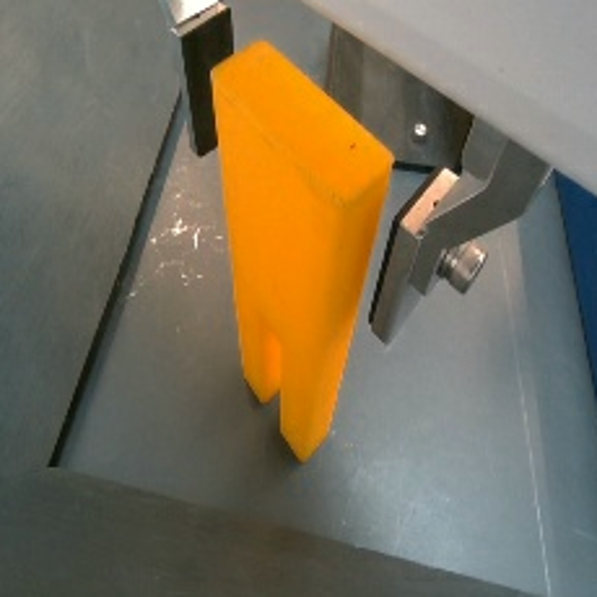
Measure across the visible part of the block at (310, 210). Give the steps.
Real size ≈ 13.0 cm
Edge pixels: (296, 70), (332, 421)
Apparent size = √((332 − 296)² + (421 − 70)²) = 353 px
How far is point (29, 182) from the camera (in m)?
0.230
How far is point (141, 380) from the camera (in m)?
0.237
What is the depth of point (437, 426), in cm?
22.3
